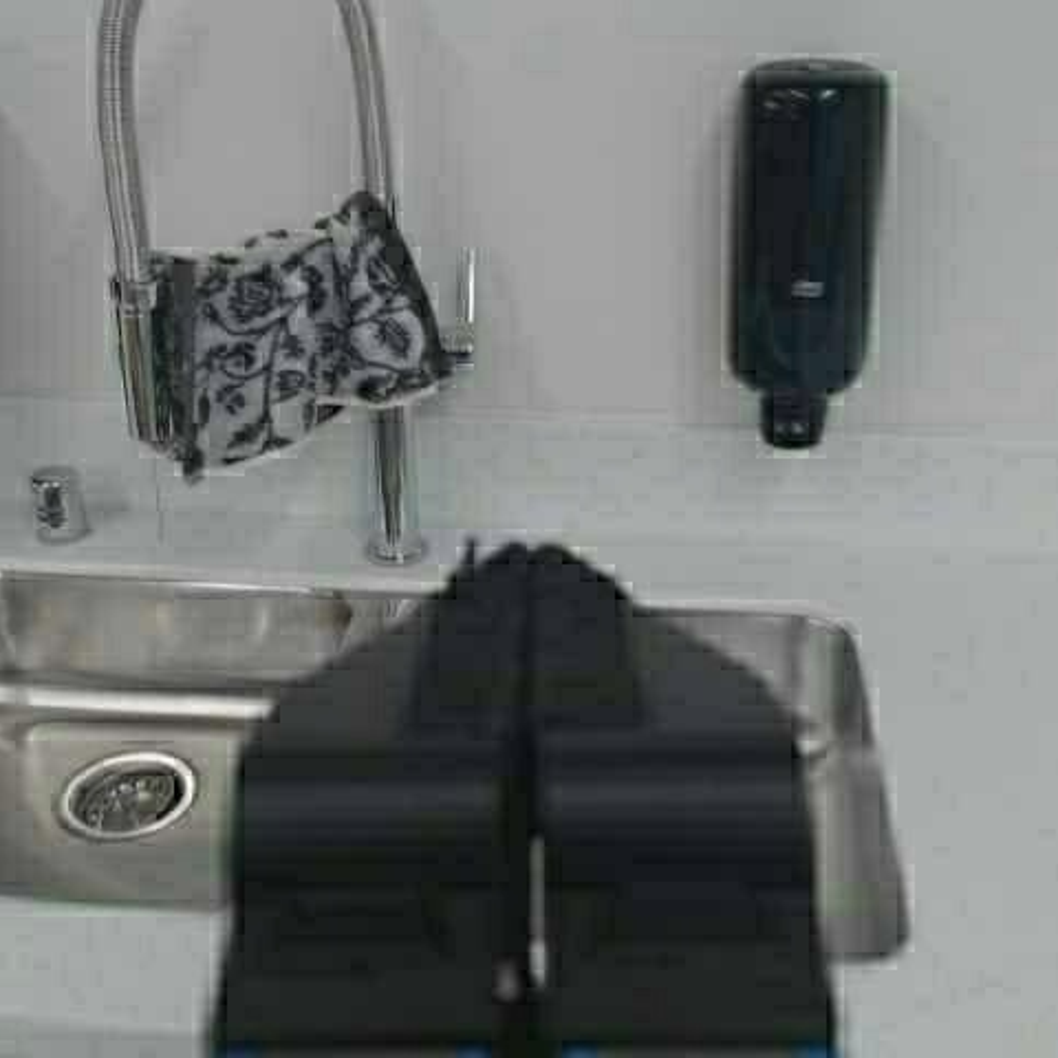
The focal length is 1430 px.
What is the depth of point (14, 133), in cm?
111.5
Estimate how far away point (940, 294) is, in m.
1.113
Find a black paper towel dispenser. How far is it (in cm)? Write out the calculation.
Pixel: (814, 133)
Opposite edges: (785, 448), (819, 59)
Span in pixels = sqrt((819 - 785)^2 + (448 - 59)^2) = 390 px
Actual span ≈ 28.5 cm
Depth = focal length * actual span / span in pixels = 1430 * 28.5 / 390 = 104.5 cm
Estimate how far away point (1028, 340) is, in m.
1.122
